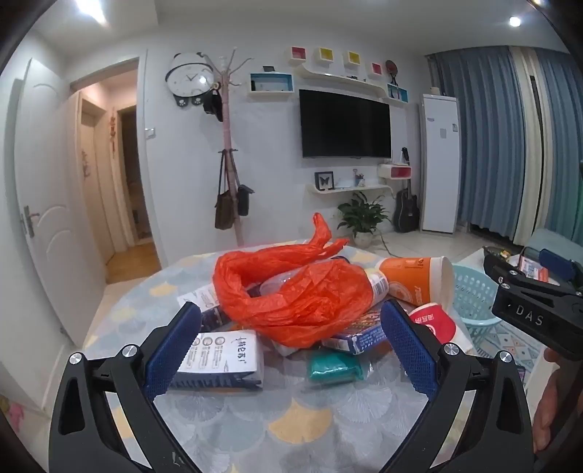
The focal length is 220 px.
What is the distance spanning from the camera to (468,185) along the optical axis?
6.865 ft

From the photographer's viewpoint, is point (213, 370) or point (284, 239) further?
point (284, 239)

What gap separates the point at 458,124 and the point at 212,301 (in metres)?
2.844

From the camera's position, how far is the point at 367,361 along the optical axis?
0.214 meters

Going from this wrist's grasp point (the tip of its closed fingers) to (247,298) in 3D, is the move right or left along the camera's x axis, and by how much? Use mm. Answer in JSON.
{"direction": "left", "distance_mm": 46}

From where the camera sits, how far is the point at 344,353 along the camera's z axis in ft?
0.662

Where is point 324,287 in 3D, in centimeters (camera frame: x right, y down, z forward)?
(3.2, 4.6, 21.4)

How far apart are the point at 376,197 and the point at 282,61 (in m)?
1.679

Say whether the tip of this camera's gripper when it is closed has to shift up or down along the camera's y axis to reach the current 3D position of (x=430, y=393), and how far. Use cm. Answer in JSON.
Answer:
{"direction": "down", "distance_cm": 1.8}

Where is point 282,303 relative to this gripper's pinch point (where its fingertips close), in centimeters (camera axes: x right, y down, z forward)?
(-0.9, 2.7, 8.6)

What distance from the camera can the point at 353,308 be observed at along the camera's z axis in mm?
203

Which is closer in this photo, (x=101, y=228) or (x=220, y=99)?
(x=220, y=99)

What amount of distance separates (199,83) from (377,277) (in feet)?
5.948

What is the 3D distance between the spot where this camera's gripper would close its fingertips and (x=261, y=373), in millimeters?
114

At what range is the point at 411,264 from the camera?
9.99 inches

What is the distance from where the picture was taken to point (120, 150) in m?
2.207

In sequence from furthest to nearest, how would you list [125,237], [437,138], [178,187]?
[125,237]
[437,138]
[178,187]

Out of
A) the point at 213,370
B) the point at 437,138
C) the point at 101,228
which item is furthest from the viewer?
the point at 101,228

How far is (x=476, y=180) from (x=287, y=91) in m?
2.400

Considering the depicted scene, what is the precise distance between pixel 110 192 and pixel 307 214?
103.90 inches

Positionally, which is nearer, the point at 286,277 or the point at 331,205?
the point at 286,277

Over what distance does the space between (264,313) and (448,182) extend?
8.959 ft

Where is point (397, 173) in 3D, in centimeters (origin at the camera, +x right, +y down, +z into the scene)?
(116.0, -74.1, 218.4)

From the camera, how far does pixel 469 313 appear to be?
0.475 metres

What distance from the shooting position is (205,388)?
0.191 m

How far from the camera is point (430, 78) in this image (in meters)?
2.063

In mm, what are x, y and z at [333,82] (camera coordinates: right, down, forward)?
(388, -1485, 1691)
